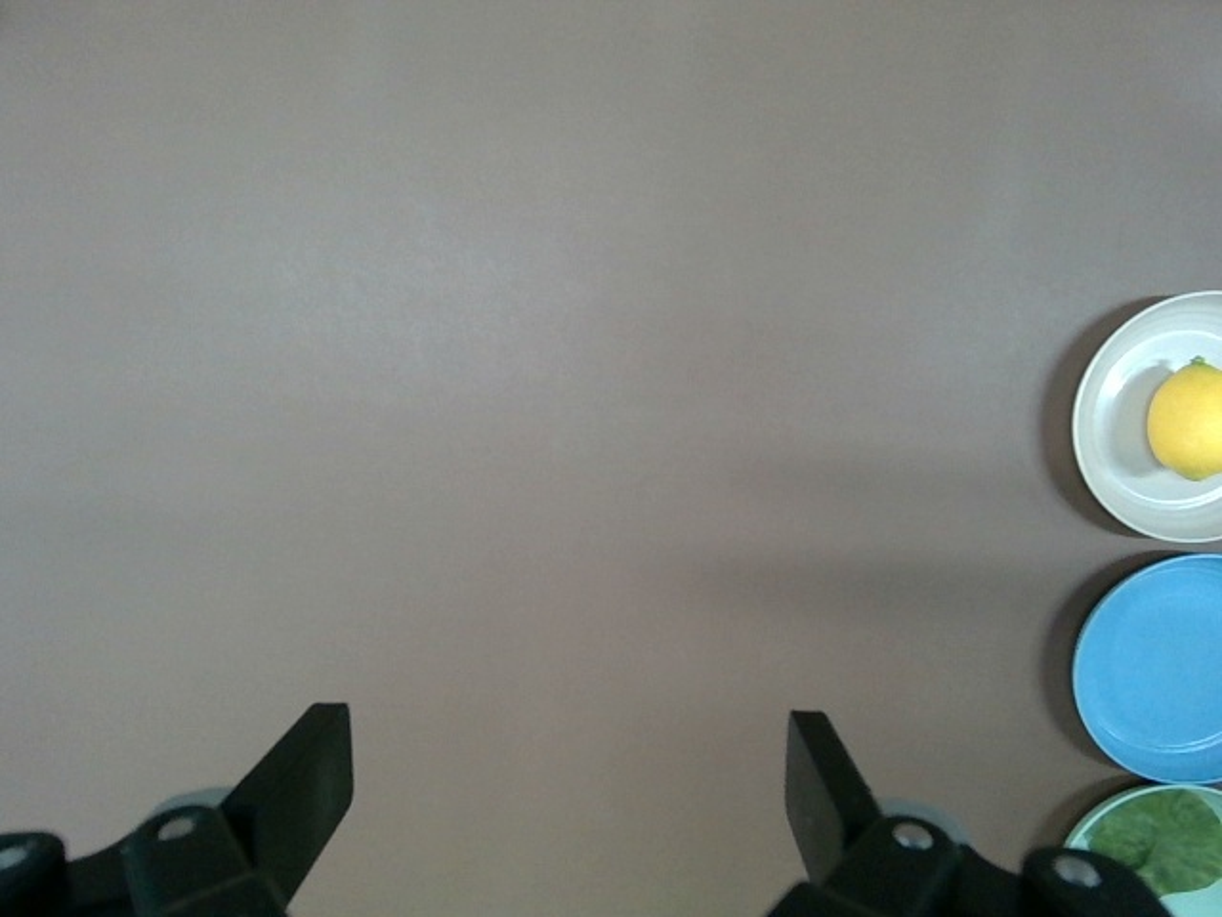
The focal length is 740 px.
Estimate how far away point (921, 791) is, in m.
0.636
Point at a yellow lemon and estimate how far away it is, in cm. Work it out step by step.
Position in the image: (1186, 409)
Endpoints: (1184, 367), (1184, 476)
Apparent size = 476 - 367 = 109 px
Real size ~ 8.3 cm
Distance from the camera = focal length * real size / apparent size = 740 * 8.3 / 109 = 56.3 cm
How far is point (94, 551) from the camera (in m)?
0.634
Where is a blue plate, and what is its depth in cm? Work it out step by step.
Position in the image: (1148, 660)
Endpoints: (1147, 568), (1147, 776)
Apparent size = 776 - 568 = 208 px
Real size ~ 17.8 cm
Distance from the camera = focal length * real size / apparent size = 740 * 17.8 / 208 = 63.3 cm
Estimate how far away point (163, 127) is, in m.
0.592
